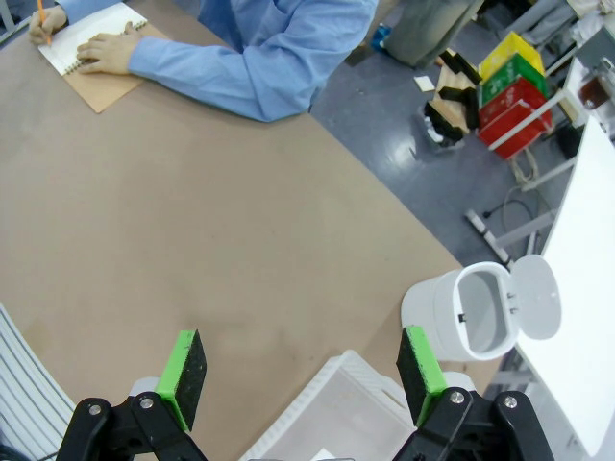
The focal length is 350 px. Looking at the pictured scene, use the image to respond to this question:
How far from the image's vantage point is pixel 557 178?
222.4 cm

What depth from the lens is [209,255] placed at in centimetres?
48.3

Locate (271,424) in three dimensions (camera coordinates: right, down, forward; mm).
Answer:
(-49, 256, 437)

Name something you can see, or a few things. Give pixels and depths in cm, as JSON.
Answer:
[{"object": "notebook", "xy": [79, 32], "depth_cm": 51.9}]

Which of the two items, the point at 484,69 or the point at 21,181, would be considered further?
the point at 484,69

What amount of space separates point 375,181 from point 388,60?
179.0 centimetres

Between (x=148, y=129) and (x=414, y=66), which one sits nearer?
(x=148, y=129)

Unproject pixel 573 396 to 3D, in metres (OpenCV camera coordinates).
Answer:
(0.637, 0.374, 0.599)

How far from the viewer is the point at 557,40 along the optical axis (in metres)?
2.354

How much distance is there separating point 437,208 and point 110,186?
1.608 metres

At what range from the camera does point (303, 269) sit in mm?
514

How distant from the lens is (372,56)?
195.7 cm

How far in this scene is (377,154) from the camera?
1.724 metres

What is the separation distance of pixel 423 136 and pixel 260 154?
1568mm

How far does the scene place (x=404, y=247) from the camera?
57.2cm

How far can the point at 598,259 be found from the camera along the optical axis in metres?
0.766

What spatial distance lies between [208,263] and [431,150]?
5.565 ft

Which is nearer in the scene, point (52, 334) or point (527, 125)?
point (52, 334)
